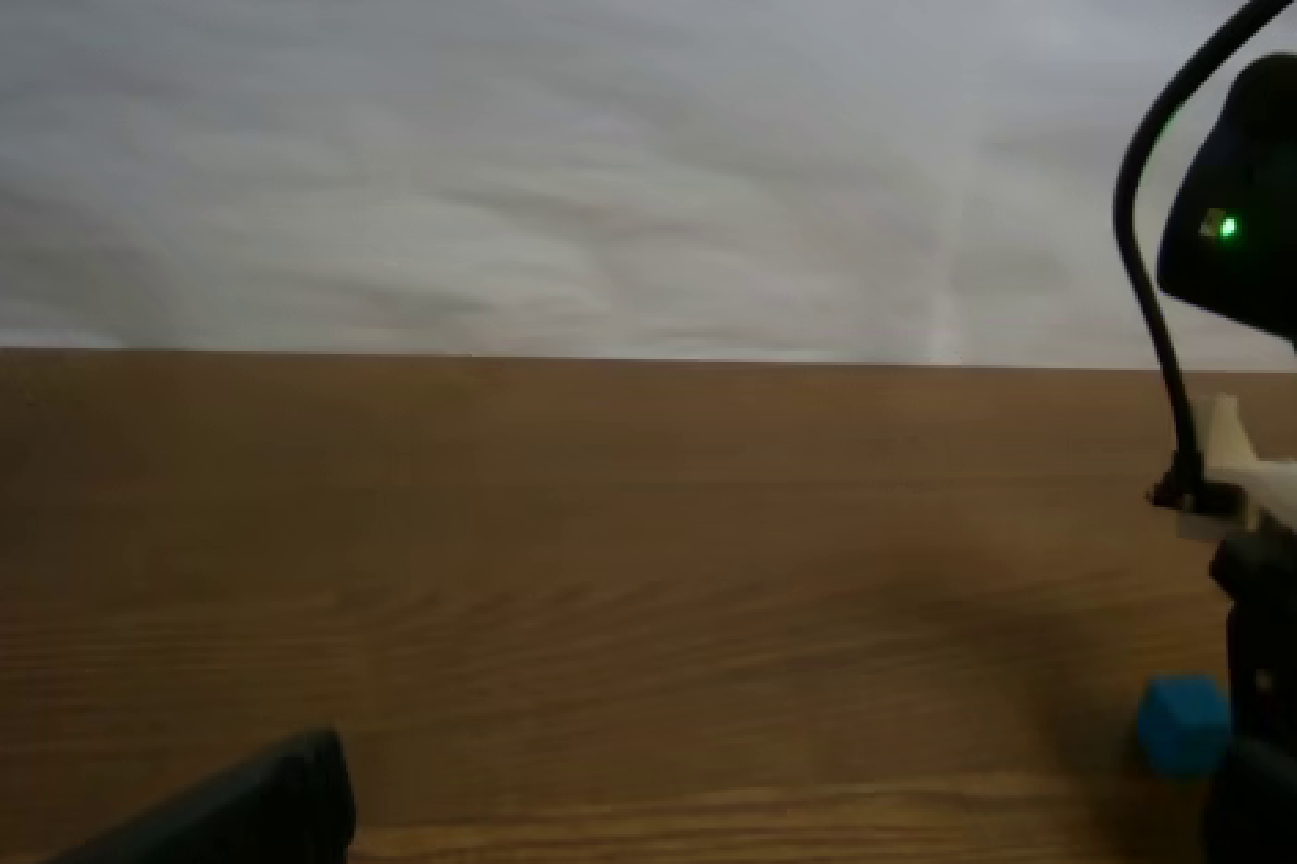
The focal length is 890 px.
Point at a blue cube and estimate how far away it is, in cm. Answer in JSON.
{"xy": [1185, 709], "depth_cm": 33.6}
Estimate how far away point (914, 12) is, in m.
0.554
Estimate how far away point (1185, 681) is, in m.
0.348
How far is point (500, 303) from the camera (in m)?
0.604
